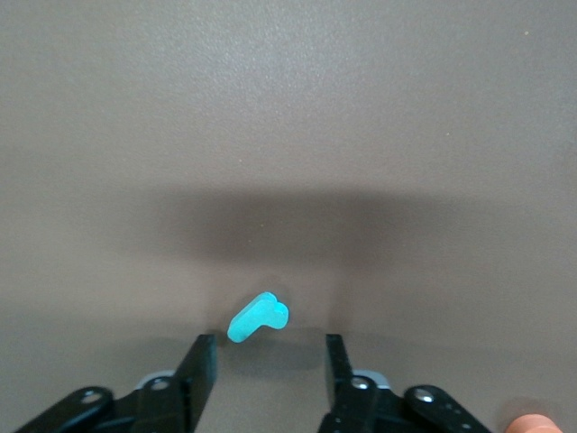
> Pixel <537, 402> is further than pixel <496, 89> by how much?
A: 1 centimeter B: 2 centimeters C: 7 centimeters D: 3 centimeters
D
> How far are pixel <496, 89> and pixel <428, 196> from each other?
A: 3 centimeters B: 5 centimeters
B
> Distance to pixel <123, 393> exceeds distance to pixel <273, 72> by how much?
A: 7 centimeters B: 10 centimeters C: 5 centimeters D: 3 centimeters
D
